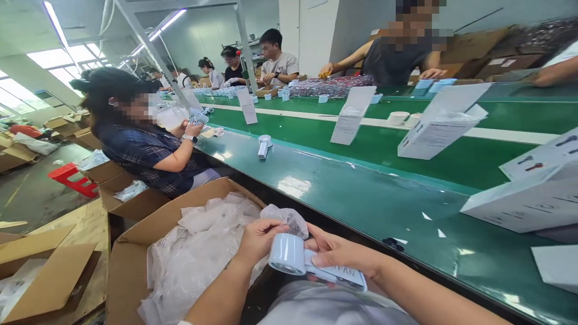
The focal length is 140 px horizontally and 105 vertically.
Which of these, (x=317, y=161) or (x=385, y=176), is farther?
(x=317, y=161)

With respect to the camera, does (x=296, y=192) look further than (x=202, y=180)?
No

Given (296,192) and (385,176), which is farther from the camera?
(385,176)

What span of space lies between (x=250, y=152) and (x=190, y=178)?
1.446 feet

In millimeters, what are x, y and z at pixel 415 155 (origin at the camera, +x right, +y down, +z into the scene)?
(385, -28, 611)

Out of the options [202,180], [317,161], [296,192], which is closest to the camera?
[296,192]

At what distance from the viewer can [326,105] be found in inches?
42.72

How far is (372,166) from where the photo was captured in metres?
0.590

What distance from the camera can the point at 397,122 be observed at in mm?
784

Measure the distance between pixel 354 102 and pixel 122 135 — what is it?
870 millimetres

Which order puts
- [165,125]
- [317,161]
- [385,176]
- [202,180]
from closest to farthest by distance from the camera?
[385,176] → [317,161] → [202,180] → [165,125]

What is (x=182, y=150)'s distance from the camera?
1.987 feet

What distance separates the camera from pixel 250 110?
2.810 ft

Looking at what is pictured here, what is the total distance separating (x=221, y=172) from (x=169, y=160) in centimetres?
35.0

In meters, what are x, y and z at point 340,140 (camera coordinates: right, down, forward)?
(0.196, -0.115, 0.682)

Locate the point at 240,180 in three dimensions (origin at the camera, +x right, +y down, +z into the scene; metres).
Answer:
(-0.412, 0.202, 1.183)

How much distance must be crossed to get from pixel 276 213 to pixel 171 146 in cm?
64.7

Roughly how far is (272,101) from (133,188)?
1.742 m

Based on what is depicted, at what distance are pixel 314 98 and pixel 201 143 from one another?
0.940 meters

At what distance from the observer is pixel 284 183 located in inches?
20.90

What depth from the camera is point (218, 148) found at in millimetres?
764

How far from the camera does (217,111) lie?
47.36 inches

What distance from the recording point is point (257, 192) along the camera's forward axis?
1254mm
